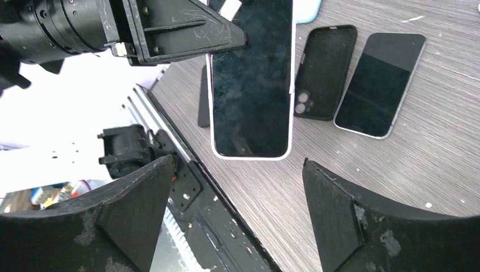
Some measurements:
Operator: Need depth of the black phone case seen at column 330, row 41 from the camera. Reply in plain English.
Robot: The black phone case seen at column 330, row 41 has a depth from the camera of 0.382 metres.
